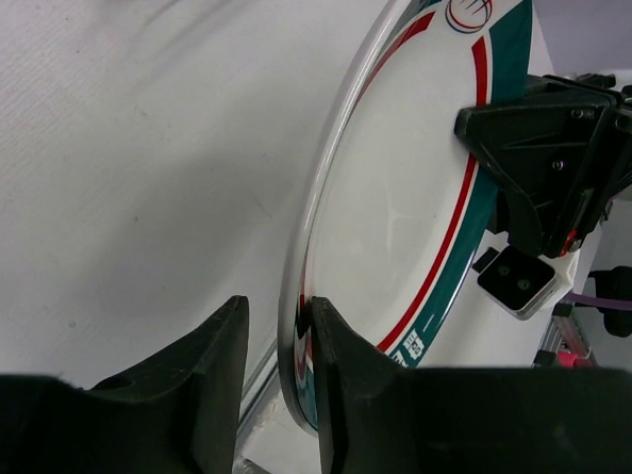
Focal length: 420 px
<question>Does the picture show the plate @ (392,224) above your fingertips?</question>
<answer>yes</answer>
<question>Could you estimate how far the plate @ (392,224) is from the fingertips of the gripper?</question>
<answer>0.085 metres</answer>
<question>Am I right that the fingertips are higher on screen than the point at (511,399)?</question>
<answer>yes</answer>
